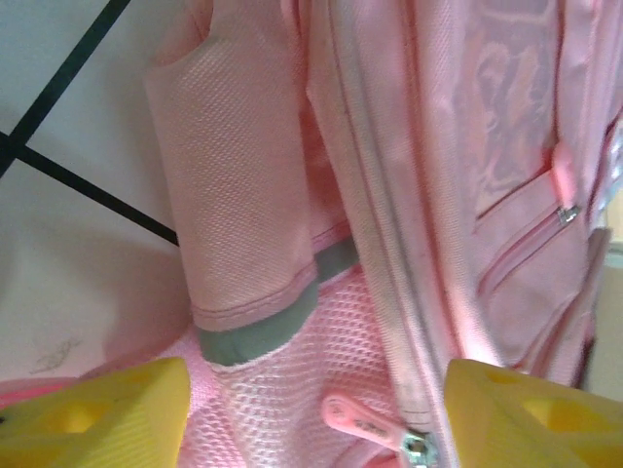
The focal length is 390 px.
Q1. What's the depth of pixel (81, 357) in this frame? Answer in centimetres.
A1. Somewhere near 12 centimetres.

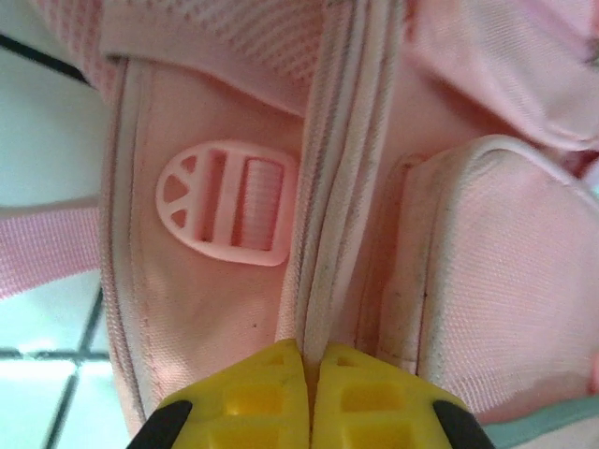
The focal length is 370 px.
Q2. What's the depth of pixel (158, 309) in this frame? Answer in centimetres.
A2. Somewhere near 11 centimetres.

